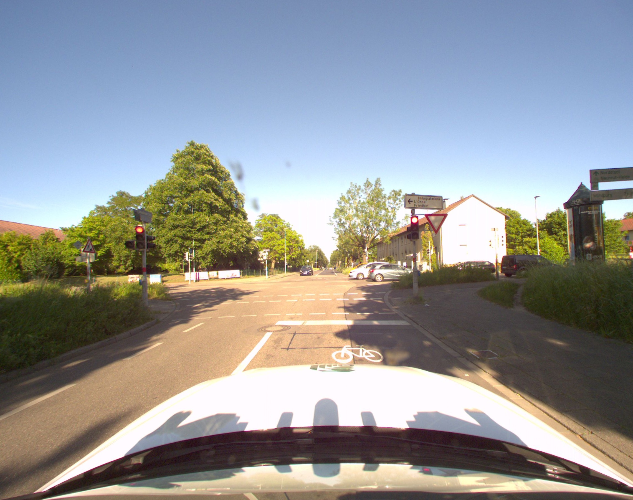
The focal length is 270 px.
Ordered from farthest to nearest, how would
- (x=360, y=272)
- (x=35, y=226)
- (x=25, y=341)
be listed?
(x=35, y=226), (x=360, y=272), (x=25, y=341)

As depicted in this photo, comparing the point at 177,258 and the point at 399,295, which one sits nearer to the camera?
the point at 399,295

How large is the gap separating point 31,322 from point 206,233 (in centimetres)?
2794

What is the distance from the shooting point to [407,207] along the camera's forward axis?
9652 millimetres

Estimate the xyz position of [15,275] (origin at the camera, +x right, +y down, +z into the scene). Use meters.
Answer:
(-34.08, 2.92, 32.01)

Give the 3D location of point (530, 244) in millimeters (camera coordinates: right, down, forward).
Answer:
(27103, -733, 32886)

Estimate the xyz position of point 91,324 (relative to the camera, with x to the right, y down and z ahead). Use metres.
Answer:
(-4.77, 1.57, 5.88)

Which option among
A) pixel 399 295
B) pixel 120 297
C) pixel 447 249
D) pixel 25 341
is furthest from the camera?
pixel 447 249

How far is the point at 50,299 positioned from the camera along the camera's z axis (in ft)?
20.1

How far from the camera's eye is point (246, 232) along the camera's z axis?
104ft

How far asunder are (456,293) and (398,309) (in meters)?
3.18

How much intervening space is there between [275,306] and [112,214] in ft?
162

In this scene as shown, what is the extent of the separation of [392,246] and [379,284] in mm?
42082

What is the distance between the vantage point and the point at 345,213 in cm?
3679

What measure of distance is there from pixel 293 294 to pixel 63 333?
29.5 ft

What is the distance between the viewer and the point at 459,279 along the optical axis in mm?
13736

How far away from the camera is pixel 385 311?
8238 mm

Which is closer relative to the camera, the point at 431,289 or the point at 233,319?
the point at 233,319

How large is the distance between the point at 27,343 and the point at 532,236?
45816mm

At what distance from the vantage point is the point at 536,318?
604 centimetres

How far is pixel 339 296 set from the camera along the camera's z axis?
12367mm

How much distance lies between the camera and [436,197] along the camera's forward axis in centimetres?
976
